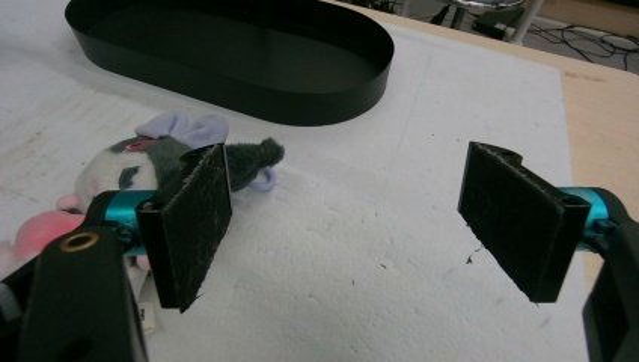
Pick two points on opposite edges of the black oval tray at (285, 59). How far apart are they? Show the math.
Physical size: about 25.0 cm
Edge pixels: (94, 62), (389, 62)
Apparent size = 389 - 94 = 295 px
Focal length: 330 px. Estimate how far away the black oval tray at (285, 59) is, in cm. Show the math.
Depth = focal length * physical size / apparent size = 330 * 25.0 / 295 = 28.0 cm
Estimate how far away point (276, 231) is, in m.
0.186
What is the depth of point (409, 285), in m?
0.170
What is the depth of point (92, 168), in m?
0.132
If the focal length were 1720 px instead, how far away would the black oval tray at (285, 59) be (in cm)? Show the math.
Depth = focal length * physical size / apparent size = 1720 * 25.0 / 295 = 145.8 cm
